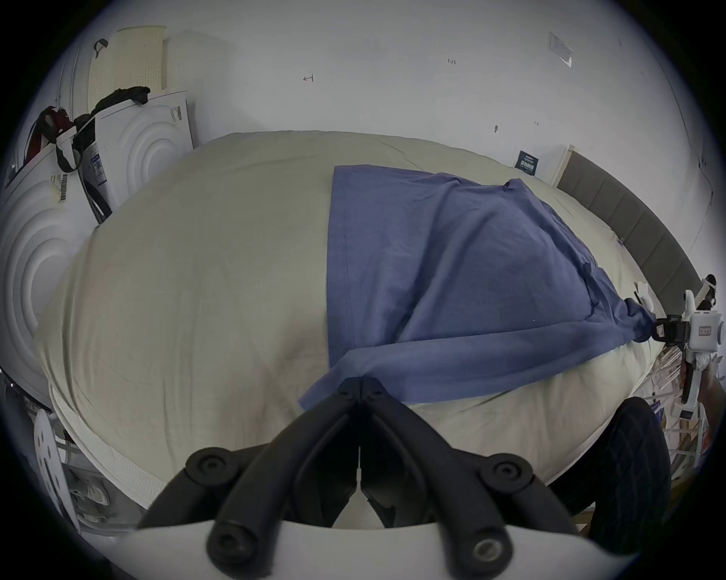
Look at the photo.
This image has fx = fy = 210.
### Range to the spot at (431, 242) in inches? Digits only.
9.7

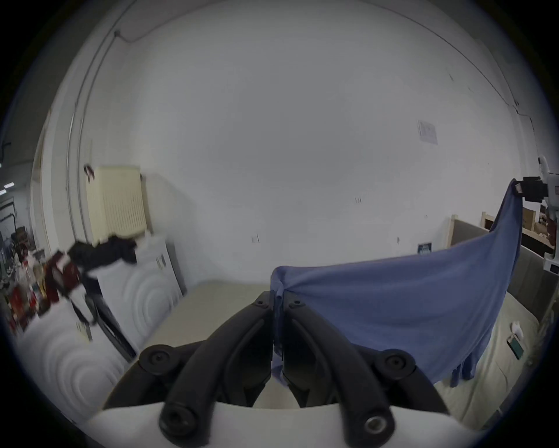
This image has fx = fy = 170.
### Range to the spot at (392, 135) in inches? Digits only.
31.9

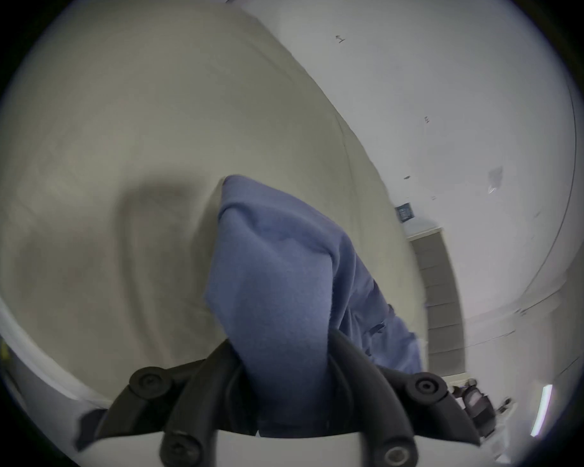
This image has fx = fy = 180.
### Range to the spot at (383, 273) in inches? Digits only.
15.4

